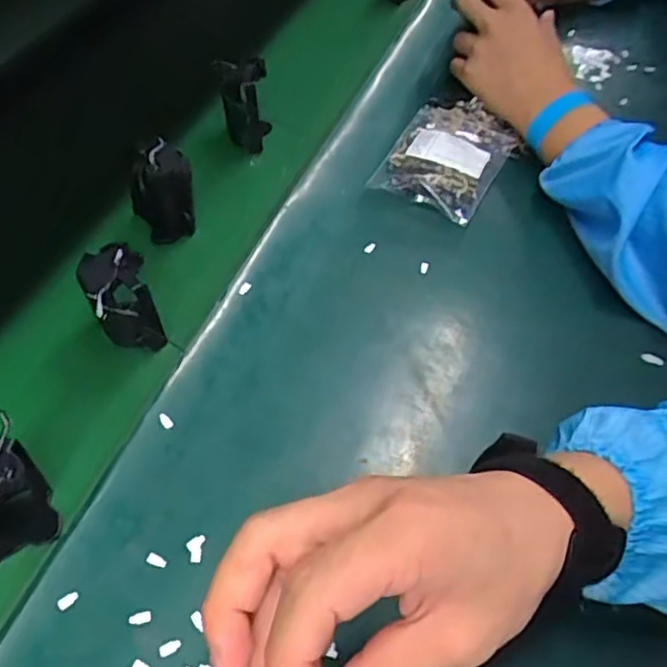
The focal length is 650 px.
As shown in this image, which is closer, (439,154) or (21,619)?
(21,619)

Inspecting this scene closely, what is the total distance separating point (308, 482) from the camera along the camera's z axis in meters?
0.401

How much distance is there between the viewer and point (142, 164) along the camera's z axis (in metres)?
0.476

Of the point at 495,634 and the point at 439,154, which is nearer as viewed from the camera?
the point at 495,634

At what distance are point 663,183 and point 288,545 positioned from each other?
40.1cm

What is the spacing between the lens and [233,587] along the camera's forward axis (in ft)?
0.759

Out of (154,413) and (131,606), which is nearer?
(131,606)

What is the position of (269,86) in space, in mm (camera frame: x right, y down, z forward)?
(-91, -352, 921)

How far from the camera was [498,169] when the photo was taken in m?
0.568

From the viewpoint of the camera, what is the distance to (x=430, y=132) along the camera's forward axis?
23.21 inches

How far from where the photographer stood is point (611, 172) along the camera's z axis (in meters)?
0.492

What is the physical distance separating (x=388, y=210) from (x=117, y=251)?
0.228 meters

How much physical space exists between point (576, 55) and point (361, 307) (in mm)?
418

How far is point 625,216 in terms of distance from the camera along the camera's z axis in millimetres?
481

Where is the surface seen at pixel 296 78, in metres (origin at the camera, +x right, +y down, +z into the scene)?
(-0.052, -0.351, 0.891)

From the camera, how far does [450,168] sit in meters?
0.556

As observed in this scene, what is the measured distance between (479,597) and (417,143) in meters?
0.433

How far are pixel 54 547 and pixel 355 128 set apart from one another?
17.04 inches

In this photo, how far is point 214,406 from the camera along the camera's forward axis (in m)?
0.421

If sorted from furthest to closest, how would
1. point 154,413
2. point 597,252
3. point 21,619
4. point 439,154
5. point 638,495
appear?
point 439,154, point 597,252, point 154,413, point 21,619, point 638,495

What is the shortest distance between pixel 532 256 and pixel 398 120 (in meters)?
0.202

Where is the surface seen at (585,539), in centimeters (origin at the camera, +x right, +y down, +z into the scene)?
(10.7, 8.7, 27.4)

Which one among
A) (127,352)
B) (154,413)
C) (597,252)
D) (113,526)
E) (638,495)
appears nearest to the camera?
(638,495)
